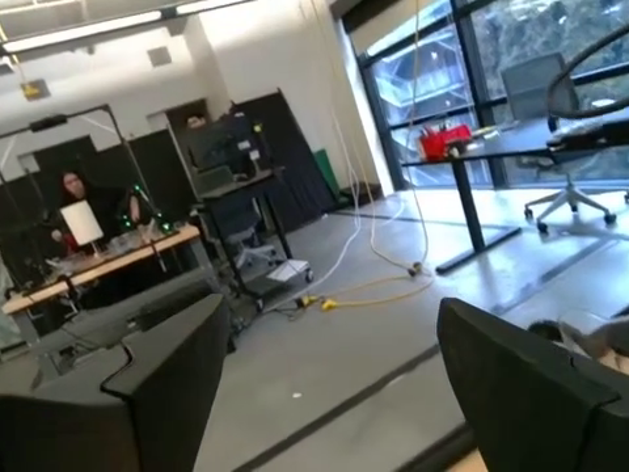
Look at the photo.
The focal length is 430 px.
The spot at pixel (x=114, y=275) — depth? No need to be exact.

2.8 m from the camera.

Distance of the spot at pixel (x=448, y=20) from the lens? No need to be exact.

3.9 m from the camera.

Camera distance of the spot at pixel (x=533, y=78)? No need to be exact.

The spot at pixel (x=533, y=78) sits about 3.0 m away.

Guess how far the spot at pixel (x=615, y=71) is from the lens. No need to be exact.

About 3.0 m from the camera.

